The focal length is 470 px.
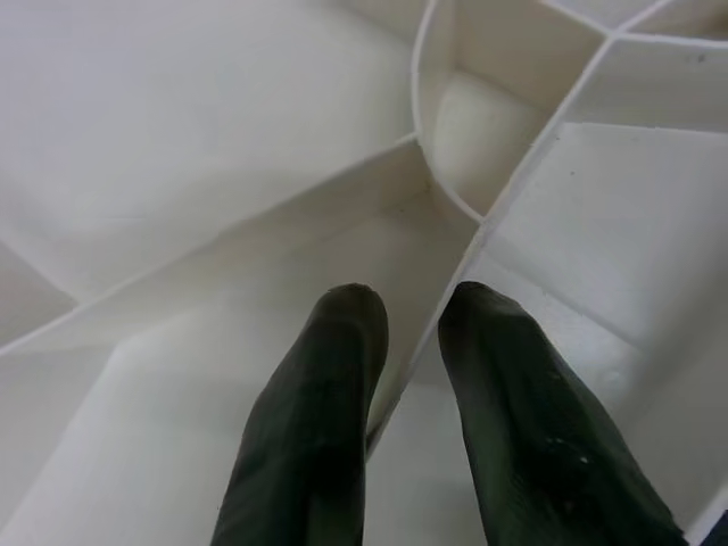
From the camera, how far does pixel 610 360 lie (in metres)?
0.110

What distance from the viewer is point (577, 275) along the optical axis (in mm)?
117

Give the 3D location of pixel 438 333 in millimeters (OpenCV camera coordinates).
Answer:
(15, 13, 96)

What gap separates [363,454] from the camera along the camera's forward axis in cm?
6.2

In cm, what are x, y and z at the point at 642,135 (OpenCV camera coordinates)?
(7.0, -3.5, 11.7)

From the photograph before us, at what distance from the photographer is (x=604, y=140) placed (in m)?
0.118

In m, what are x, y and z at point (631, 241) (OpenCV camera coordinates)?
(0.068, -0.008, 0.117)

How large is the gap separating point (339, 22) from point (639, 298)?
121mm

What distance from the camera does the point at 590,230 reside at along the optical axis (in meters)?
0.119

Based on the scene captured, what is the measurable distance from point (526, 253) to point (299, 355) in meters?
0.072

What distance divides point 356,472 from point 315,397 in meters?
0.011

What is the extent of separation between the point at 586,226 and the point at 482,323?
6.1 cm

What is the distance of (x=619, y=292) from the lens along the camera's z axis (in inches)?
4.57

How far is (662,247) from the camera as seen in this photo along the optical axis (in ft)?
0.381

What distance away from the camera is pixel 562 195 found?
120 millimetres

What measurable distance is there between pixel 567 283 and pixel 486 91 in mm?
56

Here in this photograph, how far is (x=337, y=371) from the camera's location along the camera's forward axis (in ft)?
0.216
